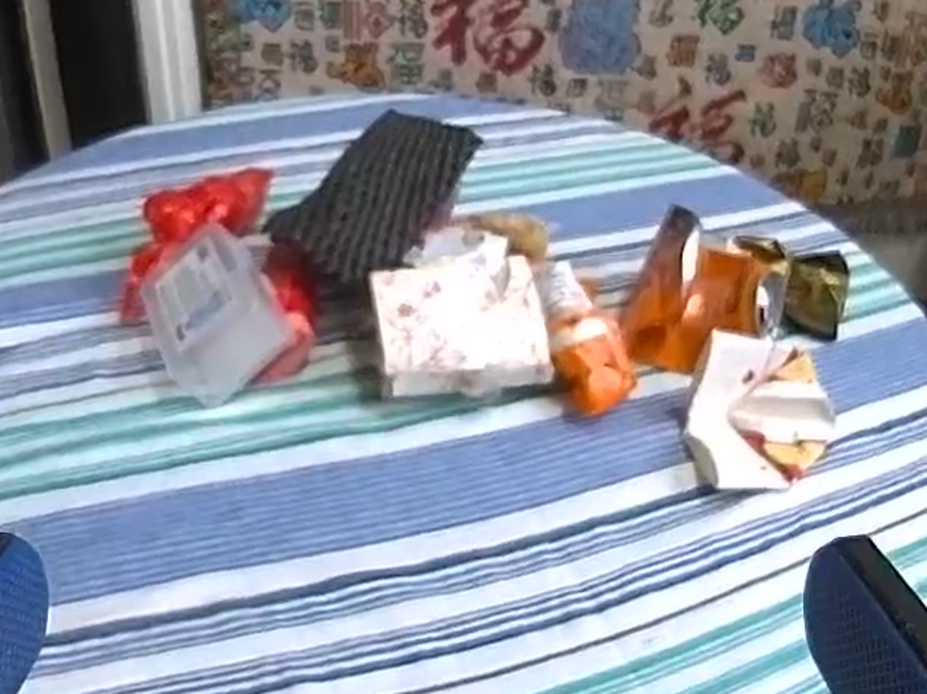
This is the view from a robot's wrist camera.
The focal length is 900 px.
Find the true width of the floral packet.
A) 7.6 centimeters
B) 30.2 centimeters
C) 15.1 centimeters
A

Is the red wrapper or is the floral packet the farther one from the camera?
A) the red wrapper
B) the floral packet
A

